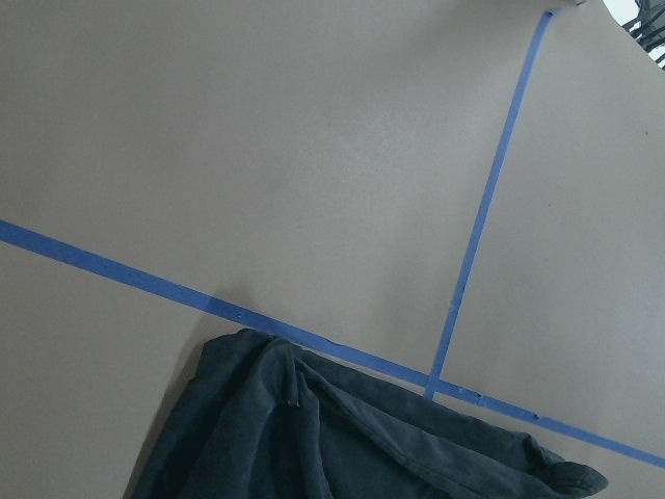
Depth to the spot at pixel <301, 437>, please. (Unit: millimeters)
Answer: The camera is 290 mm from the spot at pixel <301, 437>.
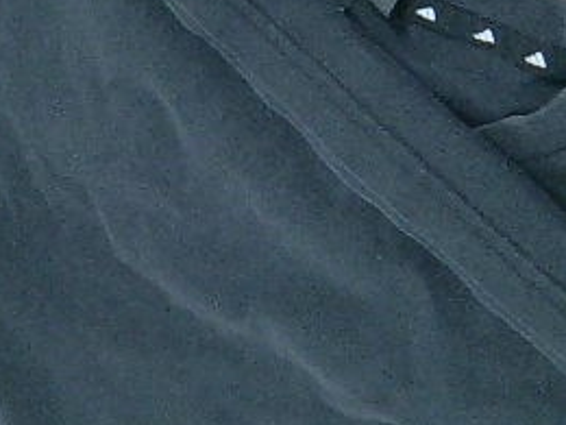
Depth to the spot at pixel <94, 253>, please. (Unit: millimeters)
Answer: The camera is 433 mm from the spot at pixel <94, 253>.
